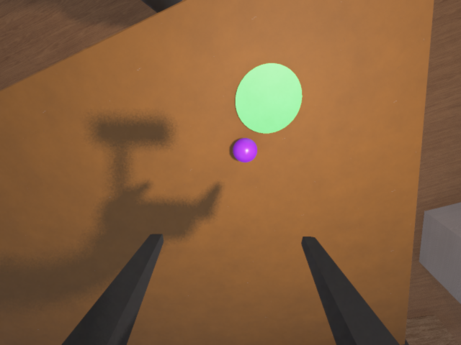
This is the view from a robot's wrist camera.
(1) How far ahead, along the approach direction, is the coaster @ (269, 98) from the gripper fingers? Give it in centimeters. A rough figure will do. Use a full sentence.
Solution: In the pointing direction, the distance still to close between the jaws and the coaster @ (269, 98) is 23 cm.
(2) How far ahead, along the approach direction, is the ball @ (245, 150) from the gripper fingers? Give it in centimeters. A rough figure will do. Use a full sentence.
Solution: In the pointing direction, the distance still to close between the jaws and the ball @ (245, 150) is 19 cm.
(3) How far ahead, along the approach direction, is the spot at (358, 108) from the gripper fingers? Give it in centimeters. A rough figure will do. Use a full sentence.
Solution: In the pointing direction, the distance still to close between the jaws and the spot at (358, 108) is 23 cm.
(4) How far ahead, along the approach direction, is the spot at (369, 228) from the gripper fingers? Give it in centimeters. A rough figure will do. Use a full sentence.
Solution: In the pointing direction, the distance still to close between the jaws and the spot at (369, 228) is 24 cm.
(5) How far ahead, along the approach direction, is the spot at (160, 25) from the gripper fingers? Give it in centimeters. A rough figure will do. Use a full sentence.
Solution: In the pointing direction, the distance still to close between the jaws and the spot at (160, 25) is 23 cm.
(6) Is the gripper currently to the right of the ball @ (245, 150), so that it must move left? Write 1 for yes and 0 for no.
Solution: 0
